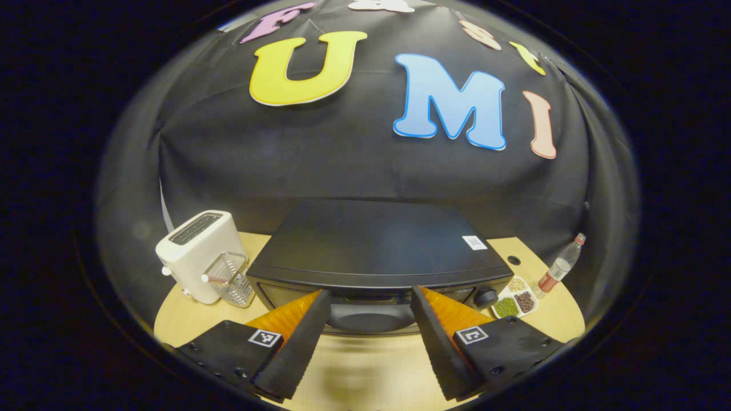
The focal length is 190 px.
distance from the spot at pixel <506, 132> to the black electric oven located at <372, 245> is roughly 53.8 cm
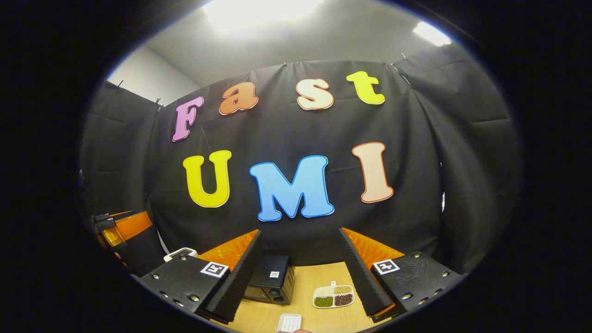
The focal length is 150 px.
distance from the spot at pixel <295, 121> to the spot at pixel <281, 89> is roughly 23.7 cm
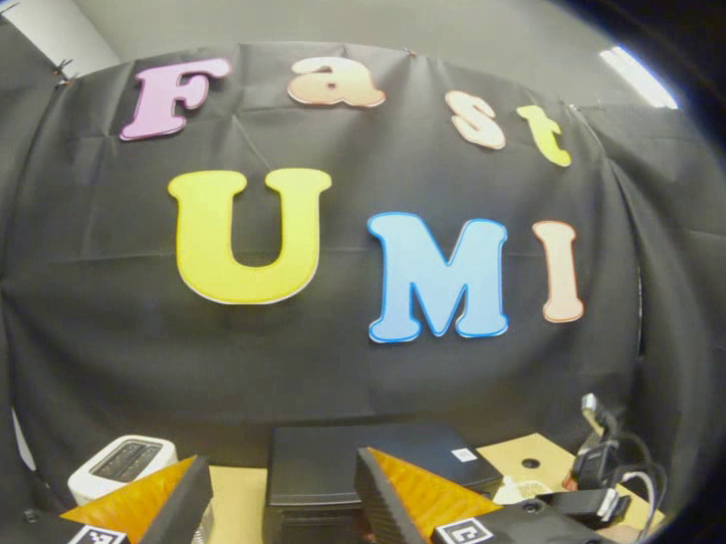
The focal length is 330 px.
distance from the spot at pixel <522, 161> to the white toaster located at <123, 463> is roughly 127.6 cm
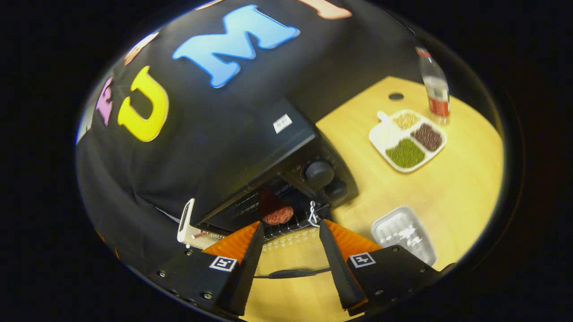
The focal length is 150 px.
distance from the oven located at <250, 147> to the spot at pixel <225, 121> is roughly 24.6 cm
